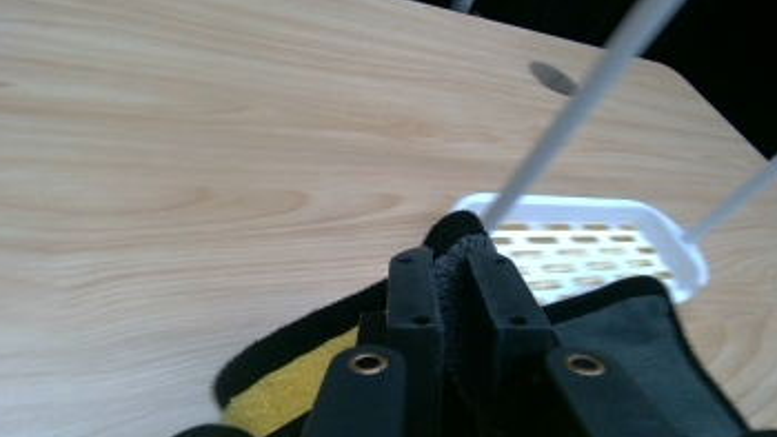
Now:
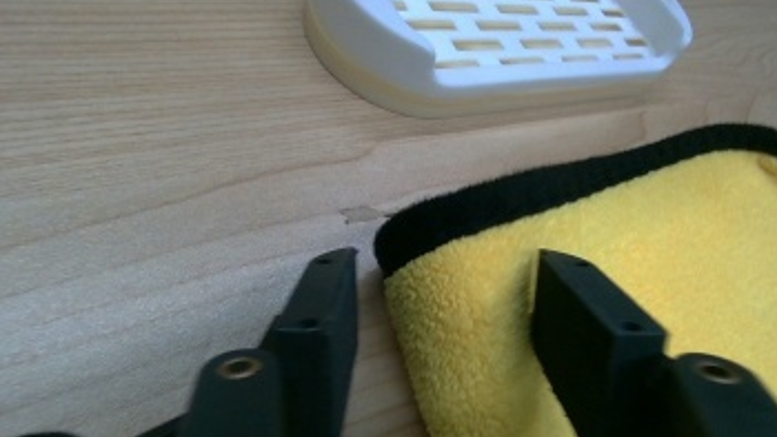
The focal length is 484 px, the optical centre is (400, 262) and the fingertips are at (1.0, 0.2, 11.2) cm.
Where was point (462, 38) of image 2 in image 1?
[532, 280]
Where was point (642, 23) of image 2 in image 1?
[669, 258]
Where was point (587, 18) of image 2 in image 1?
[625, 257]
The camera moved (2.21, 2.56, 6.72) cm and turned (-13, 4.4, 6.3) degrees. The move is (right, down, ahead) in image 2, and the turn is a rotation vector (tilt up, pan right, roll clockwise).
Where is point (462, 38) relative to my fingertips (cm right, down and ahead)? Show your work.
In image 1: (532, 280)
Lens distortion: small
With the camera's turn undone = (532, 280) rotated by (13, -4.4, -6.3) degrees = (490, 157)
Shift in y = 157 - 38 = 119 px
Pixels from centre = 157 - 262 = -105 px
Depth = (focal length * move down - pixels from centre * move ahead) / shift = (484 * 2.56 - (-105) * 6.72) / 119 = (1239.04 - (-705.6)) / 119 = 1944.64 / 119 = 16.3 cm
Right of the camera = (x - centre x) * depth / focal length = (462 - 400) * 16.3 / 484 = 2.1 cm
Down from the camera = (y - centre y) * depth / focal length = (38 - 262) * 16.3 / 484 = -7.5 cm
From the fingertips = (right, down, depth) - fingertips = (2.1, -7.5, 16.3) - (1.0, 0.2, 11.2) = (1.1, -7.7, 5.1) cm
Between the fingers? no
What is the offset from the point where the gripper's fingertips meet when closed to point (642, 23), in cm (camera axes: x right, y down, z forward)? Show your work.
In image 1: (669, 258)
Lens distortion: small
With the camera's turn undone = (669, 258) rotated by (13, -4.4, -6.3) degrees = (622, 121)
Shift in y = 121 - 23 = 98 px
Pixels from centre = 121 - 262 = -141 px
Depth = (focal length * move down - pixels from centre * move ahead) / shift = (484 * 2.56 - (-141) * 6.72) / 98 = (1239.04 - (-947.52)) / 98 = 2186.56 / 98 = 22.3 cm
Right of the camera ~ 11.3 cm
Down from the camera ~ -11.2 cm
From the fingertips = (right, down, depth) - fingertips = (11.3, -11.2, 22.3) - (1.0, 0.2, 11.2) = (10.3, -11.4, 11.1) cm
Between the fingers? no
